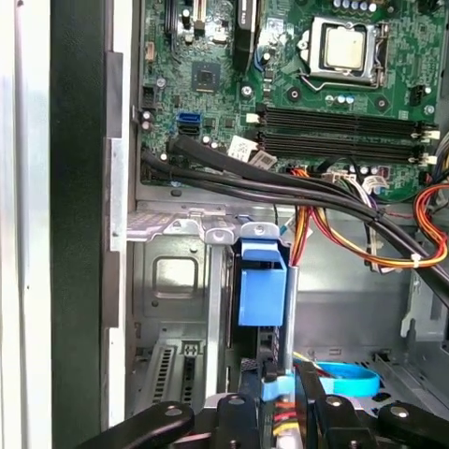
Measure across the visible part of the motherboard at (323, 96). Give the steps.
Real size ≈ 24.5 cm
Edges: (141, 88), (436, 101)
Apparent size = sqrt((436 - 141)^2 + (101 - 88)^2) = 295 px
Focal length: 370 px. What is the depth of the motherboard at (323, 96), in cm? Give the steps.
Distance = focal length * real size / apparent size = 370 * 24.5 / 295 = 30.7 cm
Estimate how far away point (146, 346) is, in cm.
31.9
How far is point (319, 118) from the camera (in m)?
0.30
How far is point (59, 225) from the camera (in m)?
0.14
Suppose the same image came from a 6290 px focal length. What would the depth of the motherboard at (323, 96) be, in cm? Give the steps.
Distance = focal length * real size / apparent size = 6290 * 24.5 / 295 = 522.4 cm
